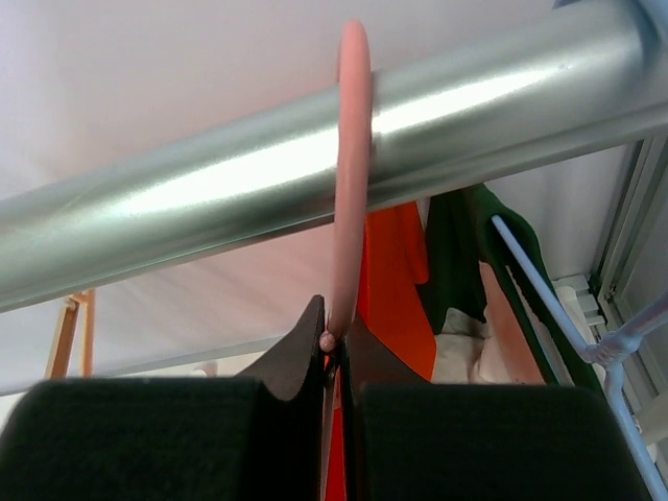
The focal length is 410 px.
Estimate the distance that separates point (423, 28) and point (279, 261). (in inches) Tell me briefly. Going straight from point (423, 28) to point (279, 261) covers 11.1in.
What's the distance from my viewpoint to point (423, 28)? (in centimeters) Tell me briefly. The camera is separated from point (423, 28) by 25.7cm.
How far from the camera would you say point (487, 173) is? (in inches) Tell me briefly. The range from the camera to point (487, 173) is 4.3in.
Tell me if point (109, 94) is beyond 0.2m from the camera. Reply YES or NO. YES
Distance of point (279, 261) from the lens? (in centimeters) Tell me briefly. The depth of point (279, 261) is 46.2cm.
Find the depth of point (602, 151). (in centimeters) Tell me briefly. The estimated depth of point (602, 151) from the camera is 35.2cm.
